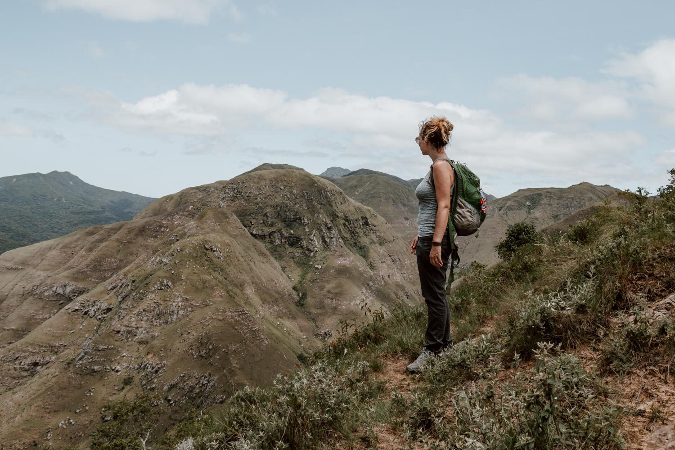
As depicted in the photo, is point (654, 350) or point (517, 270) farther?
point (517, 270)

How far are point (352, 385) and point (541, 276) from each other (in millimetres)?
4294

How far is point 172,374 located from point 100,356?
16791 millimetres

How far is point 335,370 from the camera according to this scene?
5652 millimetres

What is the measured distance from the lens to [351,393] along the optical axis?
4129 mm

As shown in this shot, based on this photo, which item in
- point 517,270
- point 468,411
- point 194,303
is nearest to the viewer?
point 468,411

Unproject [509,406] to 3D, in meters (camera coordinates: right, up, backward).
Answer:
(1.22, -1.28, -2.42)

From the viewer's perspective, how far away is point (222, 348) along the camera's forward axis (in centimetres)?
6638

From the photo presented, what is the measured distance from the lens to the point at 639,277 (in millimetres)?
4281

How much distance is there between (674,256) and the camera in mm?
4270

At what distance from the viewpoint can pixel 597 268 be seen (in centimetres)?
471

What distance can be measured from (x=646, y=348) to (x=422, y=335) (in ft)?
10.7

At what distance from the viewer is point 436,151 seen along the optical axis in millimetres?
4891

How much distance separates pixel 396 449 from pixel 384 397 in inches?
53.8

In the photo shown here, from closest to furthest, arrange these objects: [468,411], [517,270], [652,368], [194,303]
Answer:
[468,411] → [652,368] → [517,270] → [194,303]

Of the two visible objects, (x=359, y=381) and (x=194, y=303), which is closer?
(x=359, y=381)

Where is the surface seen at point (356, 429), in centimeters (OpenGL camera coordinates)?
(19, -211, -351)

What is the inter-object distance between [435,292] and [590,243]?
4.14 metres

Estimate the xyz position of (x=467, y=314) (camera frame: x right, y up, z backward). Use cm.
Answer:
(261, -179, -686)

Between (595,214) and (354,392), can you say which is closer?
(354,392)

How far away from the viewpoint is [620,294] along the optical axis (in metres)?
4.20

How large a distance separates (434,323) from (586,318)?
185 centimetres

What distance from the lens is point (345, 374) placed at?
4785 mm
